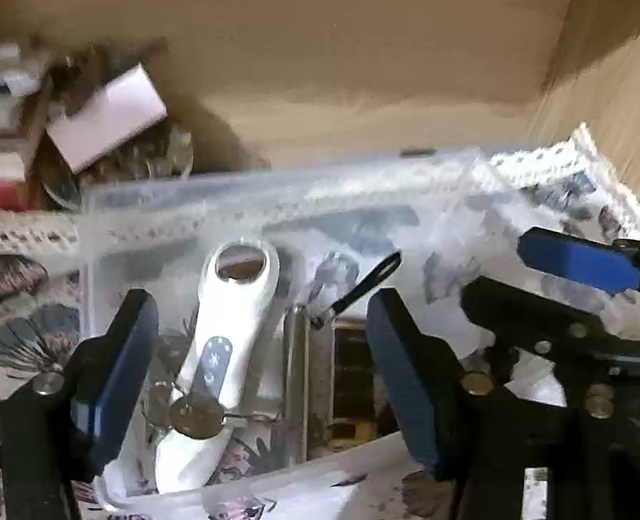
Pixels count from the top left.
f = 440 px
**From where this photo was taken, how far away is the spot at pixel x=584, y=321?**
12.1 cm

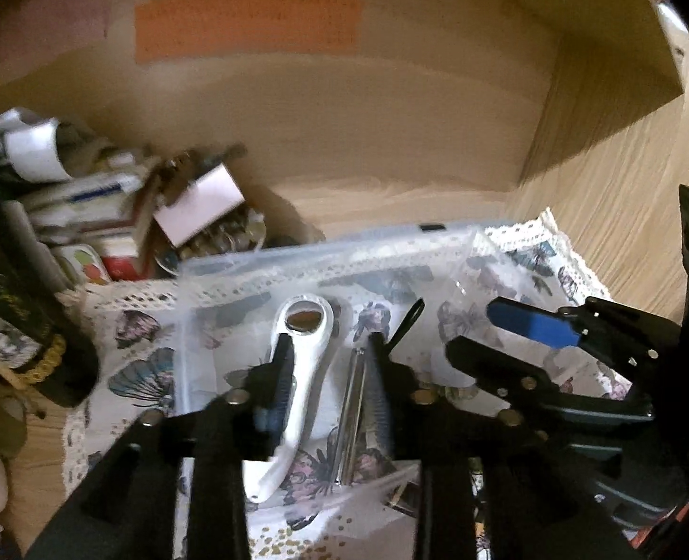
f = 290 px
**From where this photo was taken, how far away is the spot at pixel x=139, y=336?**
19.2 cm

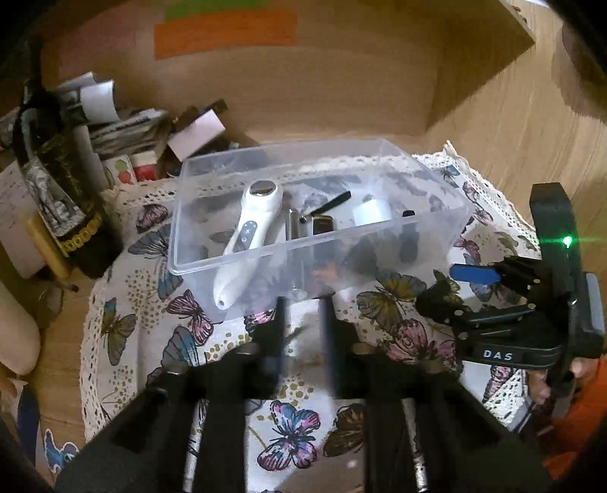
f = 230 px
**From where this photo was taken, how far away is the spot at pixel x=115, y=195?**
20.3 cm

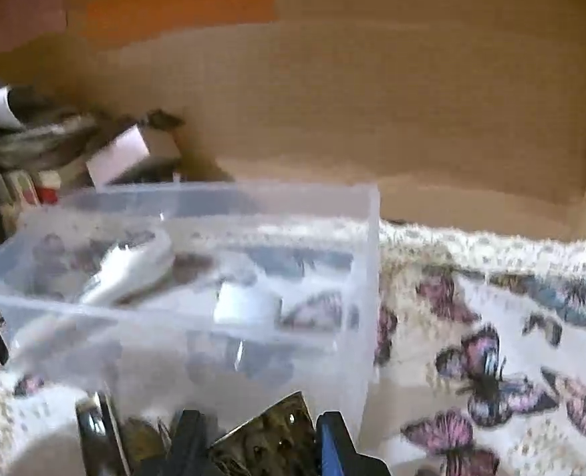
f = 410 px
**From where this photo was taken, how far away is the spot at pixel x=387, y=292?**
30.4 cm

